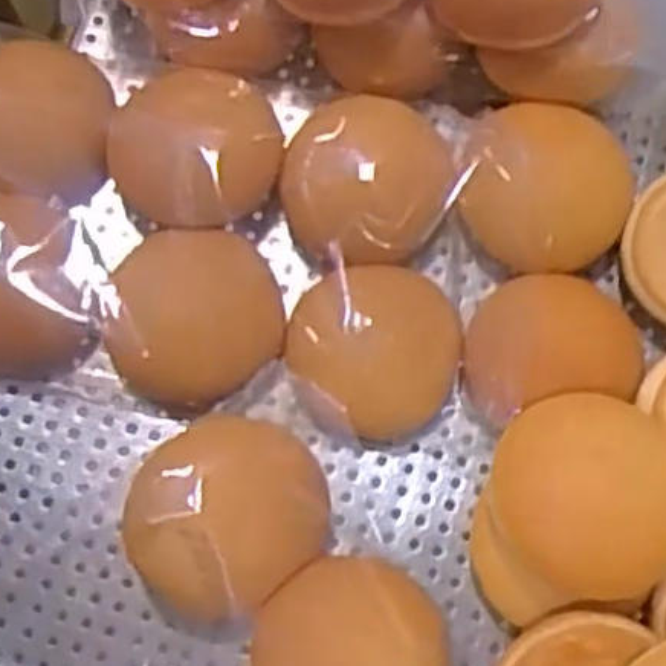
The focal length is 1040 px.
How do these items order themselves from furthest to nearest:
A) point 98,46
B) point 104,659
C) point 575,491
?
point 98,46, point 104,659, point 575,491

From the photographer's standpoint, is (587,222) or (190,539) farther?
(587,222)

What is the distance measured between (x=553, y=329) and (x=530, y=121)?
0.121 m

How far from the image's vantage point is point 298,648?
51.3 centimetres

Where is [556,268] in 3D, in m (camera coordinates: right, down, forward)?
(0.128, -0.037, 0.592)

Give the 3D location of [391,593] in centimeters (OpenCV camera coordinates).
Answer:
(3.0, 13.1, 52.6)

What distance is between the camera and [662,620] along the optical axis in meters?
0.532

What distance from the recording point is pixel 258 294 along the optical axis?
60.3 centimetres

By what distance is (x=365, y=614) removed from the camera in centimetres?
51.4

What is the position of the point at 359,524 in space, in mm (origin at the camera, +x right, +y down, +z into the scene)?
(15, 108, 589)

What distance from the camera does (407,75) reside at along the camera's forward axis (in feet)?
2.014

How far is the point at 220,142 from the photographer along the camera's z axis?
597 mm

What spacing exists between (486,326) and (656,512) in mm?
155

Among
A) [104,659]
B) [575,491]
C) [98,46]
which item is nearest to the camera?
[575,491]

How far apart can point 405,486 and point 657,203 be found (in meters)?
0.216

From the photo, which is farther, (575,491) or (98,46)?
(98,46)

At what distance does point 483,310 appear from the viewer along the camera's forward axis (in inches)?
23.76

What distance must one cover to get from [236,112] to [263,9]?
62 mm

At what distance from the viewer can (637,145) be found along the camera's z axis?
0.632 meters

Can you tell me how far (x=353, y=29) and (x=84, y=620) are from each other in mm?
361

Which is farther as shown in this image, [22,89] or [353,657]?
[22,89]

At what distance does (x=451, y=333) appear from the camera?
1.935 feet

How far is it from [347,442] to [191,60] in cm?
25.4
